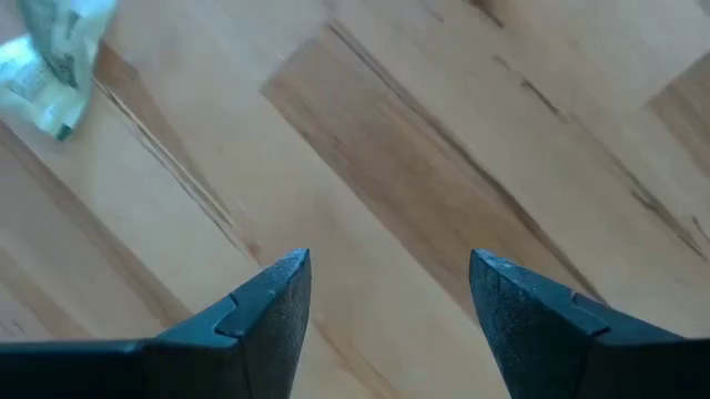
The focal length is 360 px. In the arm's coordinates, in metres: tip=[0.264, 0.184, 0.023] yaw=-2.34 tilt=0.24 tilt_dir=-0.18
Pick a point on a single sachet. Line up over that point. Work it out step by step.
Single sachet: pixel (50, 61)
Spot straight below the gripper: (399, 235)
Offset right in the picture ≈ -0.134 m
Offset up in the picture ≈ 0.067 m
Picture right, in the arm's axes = (cos(yaw), sin(yaw)) = (cos(-2.34), sin(-2.34)) = (-0.696, -0.718)
Picture up, in the arm's axes = (-sin(yaw), cos(yaw)) = (0.718, -0.696)
Move = offset right × picture right + offset up × picture up = -0.134 × (-0.696, -0.718) + 0.067 × (0.718, -0.696) = (0.141, 0.050) m
New position = tip + move = (0.264, 0.184) + (0.141, 0.050) = (0.405, 0.234) m
Distance to move = √(0.141² + 0.050²) = 0.150 m
Lined up before moving (within 0.02 m)? 0.150 ≥ 0.02, so no
